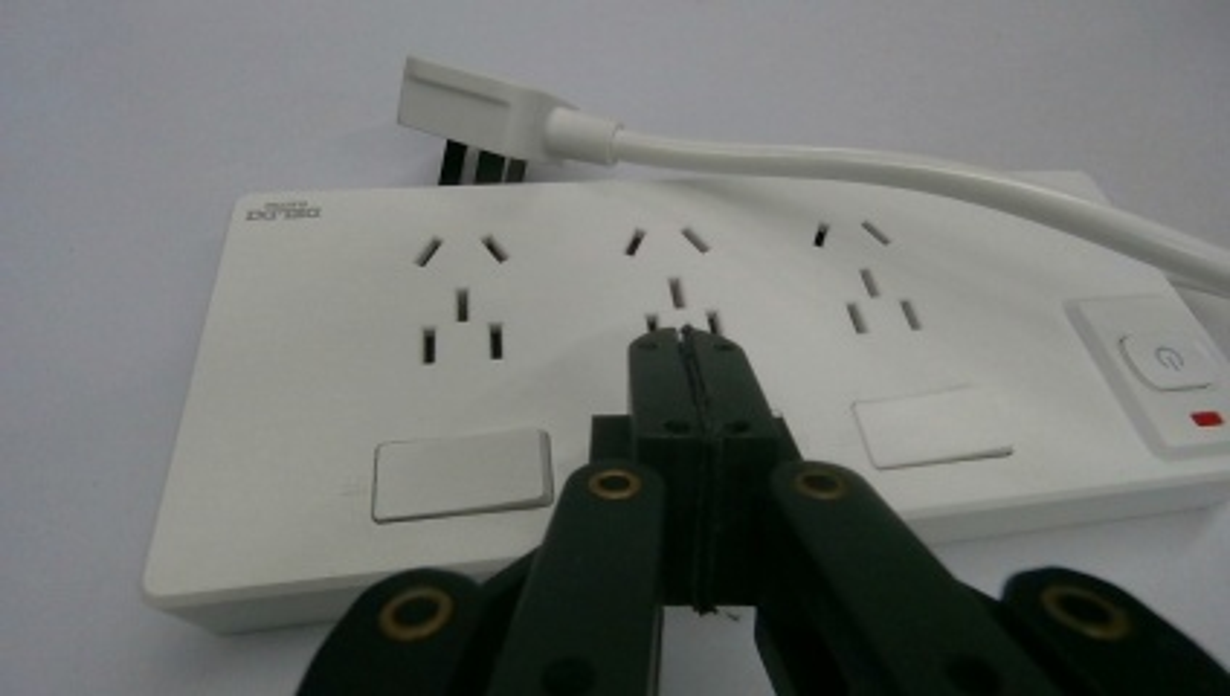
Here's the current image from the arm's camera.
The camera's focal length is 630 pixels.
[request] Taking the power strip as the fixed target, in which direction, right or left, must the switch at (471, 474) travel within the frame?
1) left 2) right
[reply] 2
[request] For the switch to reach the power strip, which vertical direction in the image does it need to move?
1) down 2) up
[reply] 2
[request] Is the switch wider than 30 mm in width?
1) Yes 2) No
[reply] 2
